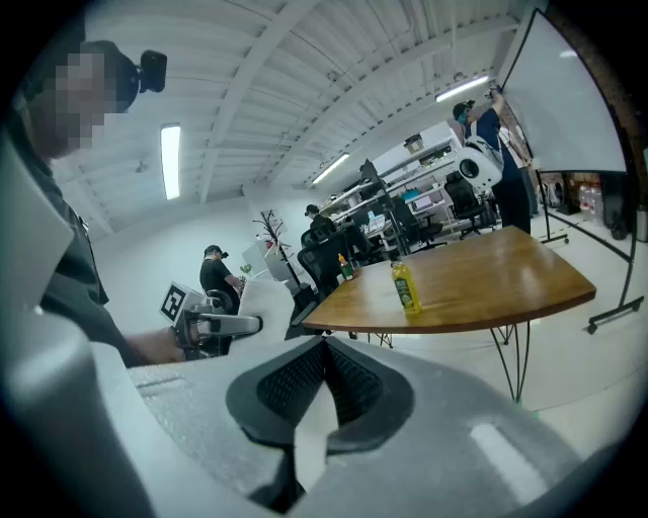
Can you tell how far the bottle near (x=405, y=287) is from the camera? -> around 0.37 meters
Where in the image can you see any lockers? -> not in this picture
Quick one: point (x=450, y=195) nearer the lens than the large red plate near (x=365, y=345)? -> large red plate not visible
